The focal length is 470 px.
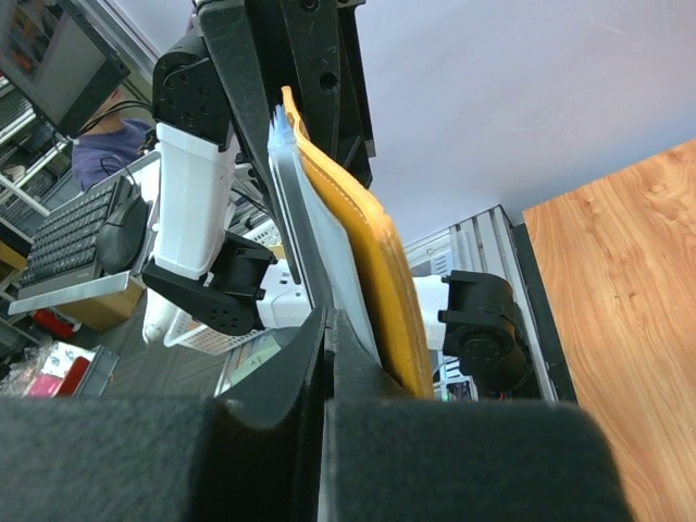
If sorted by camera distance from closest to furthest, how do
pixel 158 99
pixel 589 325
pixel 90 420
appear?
pixel 90 420
pixel 158 99
pixel 589 325

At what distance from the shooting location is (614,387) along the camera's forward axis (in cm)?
46.5

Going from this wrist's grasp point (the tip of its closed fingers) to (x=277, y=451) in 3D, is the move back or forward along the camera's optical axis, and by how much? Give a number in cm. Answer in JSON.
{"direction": "back", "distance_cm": 10.0}

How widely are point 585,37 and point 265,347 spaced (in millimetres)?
696

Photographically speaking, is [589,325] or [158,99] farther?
[589,325]

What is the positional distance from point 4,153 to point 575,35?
458.6 cm

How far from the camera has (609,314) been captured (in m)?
0.52

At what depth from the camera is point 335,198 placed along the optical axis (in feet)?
0.37

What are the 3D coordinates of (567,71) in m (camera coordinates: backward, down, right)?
(-0.604, -0.248, 0.286)

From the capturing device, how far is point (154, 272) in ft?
1.44

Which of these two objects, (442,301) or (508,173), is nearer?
(442,301)

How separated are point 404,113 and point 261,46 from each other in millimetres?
489

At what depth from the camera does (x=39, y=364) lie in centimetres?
323.6

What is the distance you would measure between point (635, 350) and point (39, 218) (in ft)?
14.70

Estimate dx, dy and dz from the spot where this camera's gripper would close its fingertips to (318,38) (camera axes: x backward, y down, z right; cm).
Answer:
(-4.8, -11.3, -0.7)

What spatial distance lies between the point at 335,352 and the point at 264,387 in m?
0.02

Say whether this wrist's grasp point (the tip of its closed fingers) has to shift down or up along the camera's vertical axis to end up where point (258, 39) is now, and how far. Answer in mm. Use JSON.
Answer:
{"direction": "up", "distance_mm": 115}

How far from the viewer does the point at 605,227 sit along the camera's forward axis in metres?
0.60

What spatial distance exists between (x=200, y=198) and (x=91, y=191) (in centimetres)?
40.3

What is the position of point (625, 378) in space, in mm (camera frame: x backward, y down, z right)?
(-463, 118, 277)

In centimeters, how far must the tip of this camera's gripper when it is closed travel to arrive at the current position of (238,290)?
34.1

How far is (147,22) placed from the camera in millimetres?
607

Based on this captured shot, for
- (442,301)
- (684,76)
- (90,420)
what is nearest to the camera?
(90,420)

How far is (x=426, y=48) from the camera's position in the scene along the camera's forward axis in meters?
0.60

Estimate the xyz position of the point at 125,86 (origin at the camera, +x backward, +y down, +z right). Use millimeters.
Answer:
(-643, -242, -308)

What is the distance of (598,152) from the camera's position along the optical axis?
26.49 inches
